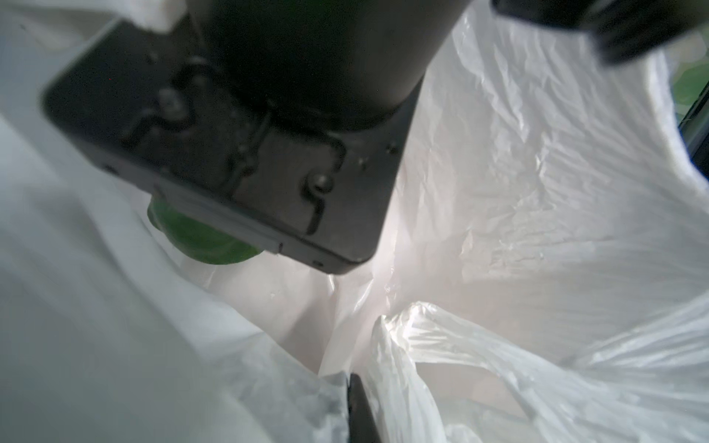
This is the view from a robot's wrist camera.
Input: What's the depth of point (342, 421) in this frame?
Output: Maybe 0.073 meters.
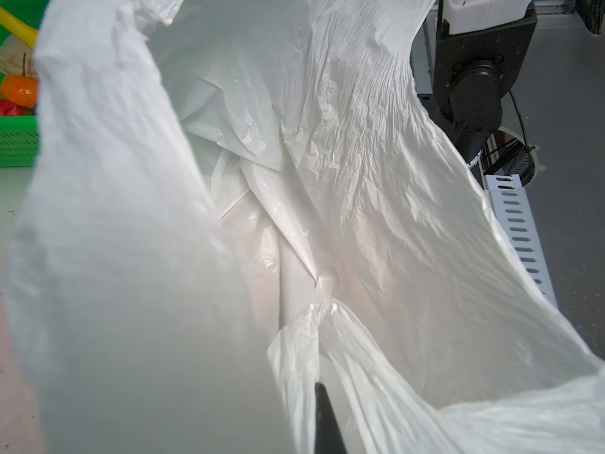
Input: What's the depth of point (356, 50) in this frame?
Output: Maybe 0.154 meters.
